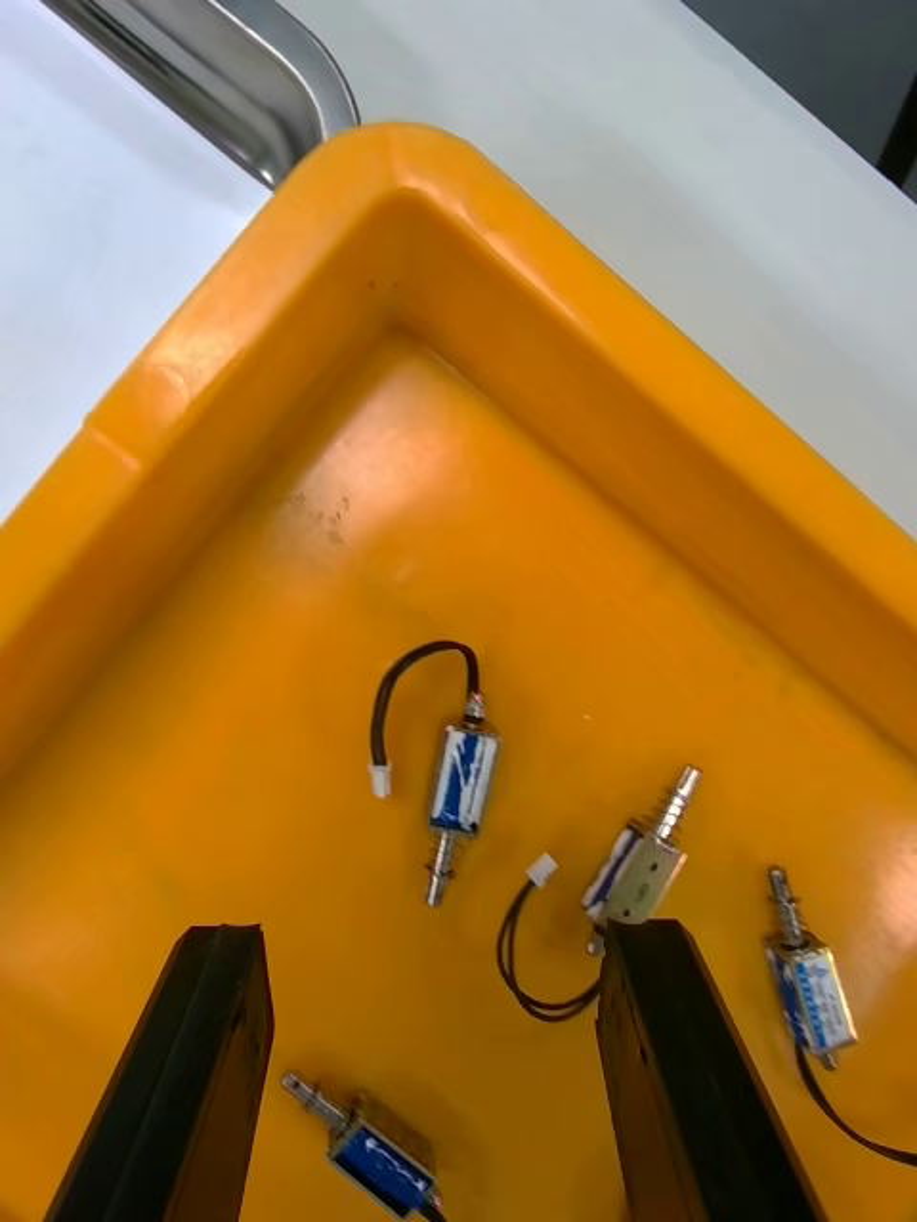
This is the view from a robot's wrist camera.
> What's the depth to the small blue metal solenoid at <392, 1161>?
8.2 inches.
